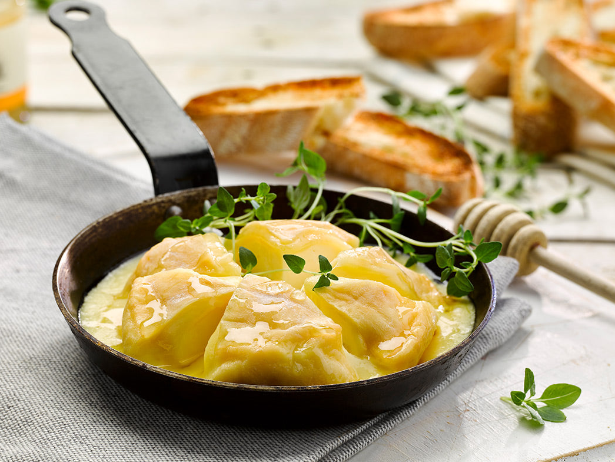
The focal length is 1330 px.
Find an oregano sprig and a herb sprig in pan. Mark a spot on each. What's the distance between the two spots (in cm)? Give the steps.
Oregano sprig: at (222, 214), depth ≈ 51.1 cm
Herb sprig in pan: at (369, 227), depth ≈ 53.5 cm
Offset across the image ≈ 5.8 cm
Depth offset = 53.5 − 51.1 = 2.4 cm
Distance = √(offset across the image² + depth offset²) = √(5.8² + 2.4²) = 6.3 cm
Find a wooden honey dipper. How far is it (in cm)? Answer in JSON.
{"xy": [536, 254], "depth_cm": 57.2}
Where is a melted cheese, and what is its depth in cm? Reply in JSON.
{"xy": [275, 310], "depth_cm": 45.0}
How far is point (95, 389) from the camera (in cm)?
48.7
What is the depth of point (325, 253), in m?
0.496
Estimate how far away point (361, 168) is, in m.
0.689
